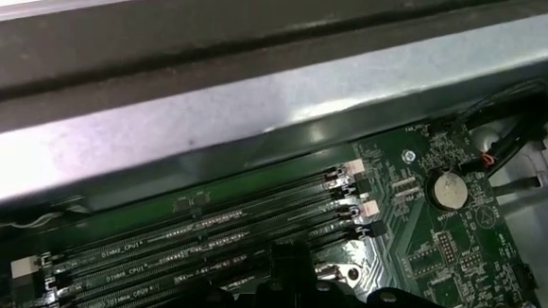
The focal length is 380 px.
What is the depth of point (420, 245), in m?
0.195
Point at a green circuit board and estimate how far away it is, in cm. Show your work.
Position in the image: (455, 259)
Endpoints: (17, 230), (507, 228)
Size in the image = sqrt((507 - 17)^2 + (230 - 228)^2) = 490 px
Real size ≈ 24.3 cm
Distance = focal length * real size / size in the image = 380 * 24.3 / 490 = 18.8 cm
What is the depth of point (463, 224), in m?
0.203
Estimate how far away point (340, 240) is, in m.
0.187
